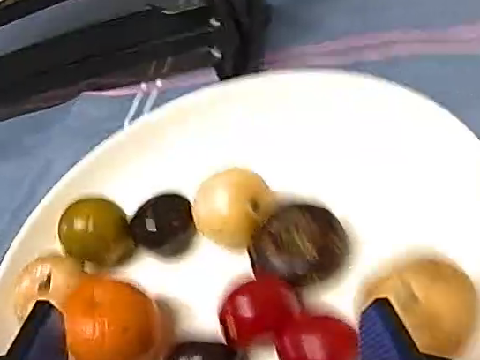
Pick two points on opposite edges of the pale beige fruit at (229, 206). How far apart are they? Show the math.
Physical size ≈ 3.7 cm
Opposite edges: (208, 237), (254, 173)
Size in pixels = √((254 - 208)² + (237 - 173)²) = 79 px
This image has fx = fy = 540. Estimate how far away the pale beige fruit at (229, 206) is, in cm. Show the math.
Distance from the camera = focal length · physical size / size in pixels = 540 · 3.7 / 79 = 25.3 cm
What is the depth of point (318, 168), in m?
0.273
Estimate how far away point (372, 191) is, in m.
0.249
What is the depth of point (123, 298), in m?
0.225
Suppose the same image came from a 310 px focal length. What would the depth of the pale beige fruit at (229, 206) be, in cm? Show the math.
Distance from the camera = focal length · physical size / size in pixels = 310 · 3.7 / 79 = 14.5 cm
